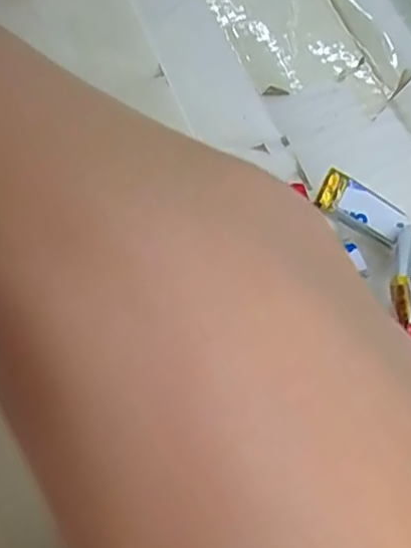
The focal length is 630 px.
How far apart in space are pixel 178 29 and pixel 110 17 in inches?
1.09

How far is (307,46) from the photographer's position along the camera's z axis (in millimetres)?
235

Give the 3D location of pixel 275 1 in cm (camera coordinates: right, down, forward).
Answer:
(2.8, -10.7, 24.2)

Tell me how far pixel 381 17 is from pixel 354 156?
2.44 inches

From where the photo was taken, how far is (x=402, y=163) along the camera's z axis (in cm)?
22.1

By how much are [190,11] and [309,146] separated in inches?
2.83

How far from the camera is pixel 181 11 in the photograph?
0.24 metres

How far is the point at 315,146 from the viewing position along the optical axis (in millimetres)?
225

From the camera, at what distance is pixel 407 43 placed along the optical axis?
0.23 m

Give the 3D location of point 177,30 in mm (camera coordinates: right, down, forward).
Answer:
(-11, -94, 241)

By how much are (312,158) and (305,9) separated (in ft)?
0.21

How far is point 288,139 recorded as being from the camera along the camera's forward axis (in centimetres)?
22.7

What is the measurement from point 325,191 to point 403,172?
0.04 metres

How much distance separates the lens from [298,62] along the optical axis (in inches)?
9.19

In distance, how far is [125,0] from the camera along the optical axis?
0.24m

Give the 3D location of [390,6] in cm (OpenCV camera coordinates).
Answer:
(7.2, -10.5, 24.0)

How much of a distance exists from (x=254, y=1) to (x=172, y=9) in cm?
3.2

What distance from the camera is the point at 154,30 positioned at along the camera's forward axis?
242mm
